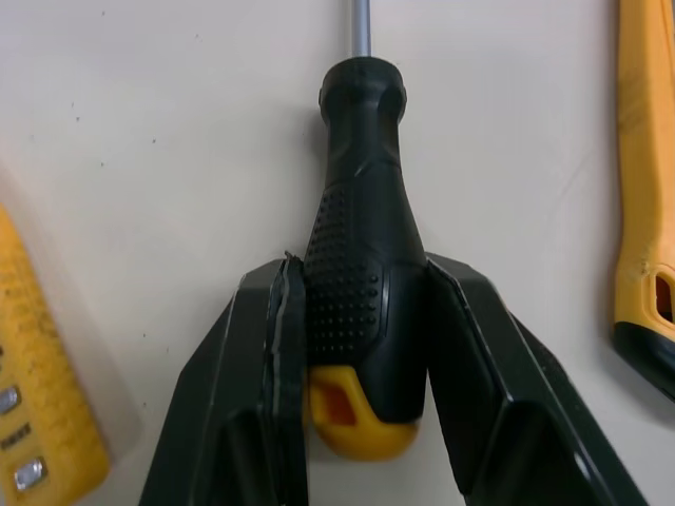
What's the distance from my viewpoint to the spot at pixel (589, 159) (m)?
about 0.117 meters
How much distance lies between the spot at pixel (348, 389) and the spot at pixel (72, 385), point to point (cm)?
about 5.8 centimeters
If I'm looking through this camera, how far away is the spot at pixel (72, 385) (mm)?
about 85 millimeters
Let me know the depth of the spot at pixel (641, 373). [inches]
about 3.7 inches
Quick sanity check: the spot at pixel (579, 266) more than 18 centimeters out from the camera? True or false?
false
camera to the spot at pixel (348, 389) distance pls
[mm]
about 75 millimeters
